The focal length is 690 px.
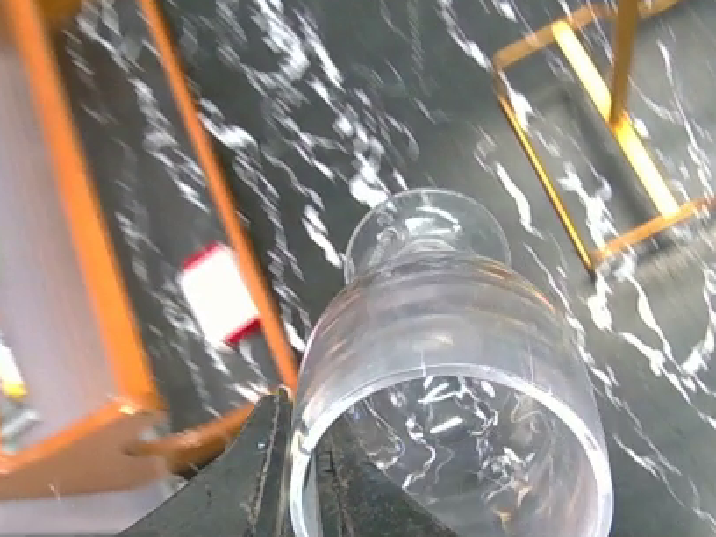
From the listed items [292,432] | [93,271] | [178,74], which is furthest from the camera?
[178,74]

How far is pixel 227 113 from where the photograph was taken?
1.985 ft

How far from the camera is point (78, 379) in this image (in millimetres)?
482

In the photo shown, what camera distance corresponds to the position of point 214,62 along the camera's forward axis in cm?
62.1

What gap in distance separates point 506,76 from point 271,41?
0.677ft

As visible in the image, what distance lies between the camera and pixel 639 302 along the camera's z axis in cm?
46.6

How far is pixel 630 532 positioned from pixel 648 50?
32.6cm

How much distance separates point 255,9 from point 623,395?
43.9cm

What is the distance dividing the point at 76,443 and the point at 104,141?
0.347 m

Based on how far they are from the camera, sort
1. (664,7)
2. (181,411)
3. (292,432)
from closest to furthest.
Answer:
(292,432), (664,7), (181,411)

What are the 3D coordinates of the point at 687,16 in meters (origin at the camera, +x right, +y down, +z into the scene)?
(0.223, -0.171, 0.498)

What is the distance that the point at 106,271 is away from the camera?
0.419m

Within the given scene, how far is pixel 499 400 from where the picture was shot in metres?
0.152

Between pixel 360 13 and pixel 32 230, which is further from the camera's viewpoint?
pixel 360 13

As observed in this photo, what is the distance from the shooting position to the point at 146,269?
0.597m

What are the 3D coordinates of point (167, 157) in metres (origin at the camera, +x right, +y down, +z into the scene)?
(-0.170, -0.099, 0.615)

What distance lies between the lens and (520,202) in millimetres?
506

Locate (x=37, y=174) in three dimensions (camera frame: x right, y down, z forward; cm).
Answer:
(-26.9, -7.9, 56.8)

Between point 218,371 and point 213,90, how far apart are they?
24.9 cm

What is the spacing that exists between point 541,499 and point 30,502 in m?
0.427

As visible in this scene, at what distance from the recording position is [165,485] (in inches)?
21.68

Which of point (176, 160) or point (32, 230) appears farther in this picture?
point (176, 160)

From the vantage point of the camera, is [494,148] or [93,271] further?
[494,148]
